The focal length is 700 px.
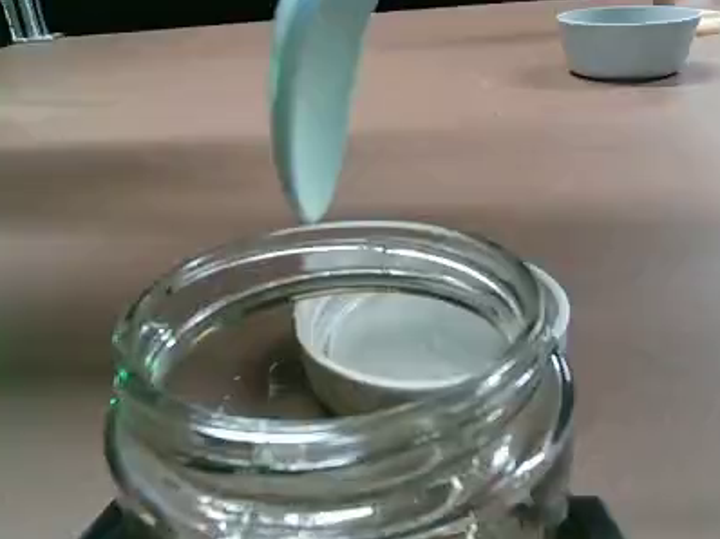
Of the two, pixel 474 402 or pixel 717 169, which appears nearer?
pixel 474 402

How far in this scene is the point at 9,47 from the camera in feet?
3.699

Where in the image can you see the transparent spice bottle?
(344, 420)

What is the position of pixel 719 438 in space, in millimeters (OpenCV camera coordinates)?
(94, 44, 178)

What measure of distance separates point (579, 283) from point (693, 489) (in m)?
0.108

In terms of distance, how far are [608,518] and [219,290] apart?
0.108 m

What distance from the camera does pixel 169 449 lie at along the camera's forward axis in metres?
0.124

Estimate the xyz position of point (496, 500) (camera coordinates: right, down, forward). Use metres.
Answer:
(0.025, 0.041, 0.124)

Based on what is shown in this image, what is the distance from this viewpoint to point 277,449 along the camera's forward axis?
0.377ft

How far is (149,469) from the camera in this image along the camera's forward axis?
0.414 feet

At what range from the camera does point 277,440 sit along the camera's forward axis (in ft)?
0.378

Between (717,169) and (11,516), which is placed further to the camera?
(717,169)

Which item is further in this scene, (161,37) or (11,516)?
(161,37)

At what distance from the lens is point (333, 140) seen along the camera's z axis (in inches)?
8.30

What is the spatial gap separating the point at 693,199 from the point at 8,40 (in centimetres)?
113.0

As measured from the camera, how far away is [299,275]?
19.1 centimetres

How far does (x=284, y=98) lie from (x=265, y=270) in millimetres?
46

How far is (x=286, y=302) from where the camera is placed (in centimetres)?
19.2
